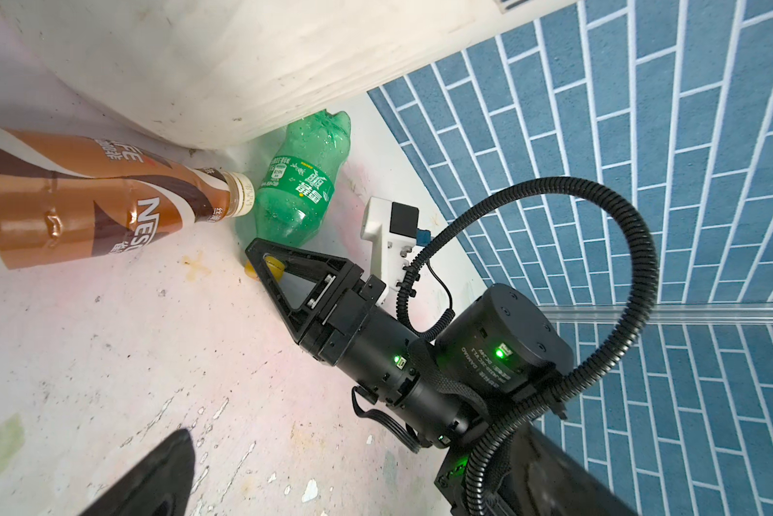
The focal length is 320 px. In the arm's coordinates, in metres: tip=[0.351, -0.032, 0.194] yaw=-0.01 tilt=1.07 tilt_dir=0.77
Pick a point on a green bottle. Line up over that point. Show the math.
Green bottle: pixel (297, 186)
Going straight down, the gripper lands at: (112, 380)
Gap right in the image: about 0.094 m
Gap up in the image: about 0.133 m
Image right, in the arm's axes = (cos(yaw), sin(yaw)) = (cos(-0.01), sin(-0.01)) = (1.000, -0.010)
Image up, in the arm's axes = (-sin(yaw), cos(yaw)) = (0.010, 1.000)
Move = gap right * image right + gap up * image up = 0.094 * (1.000, -0.010) + 0.133 * (0.010, 1.000) = (0.095, 0.132) m
Goal = tip + move = (0.351, -0.032) + (0.095, 0.132) = (0.446, 0.100) m
Length of the move = sqrt(0.095^2 + 0.132^2) = 0.163 m
Lined up already (within 0.02 m)? 0.163 >= 0.02, so no
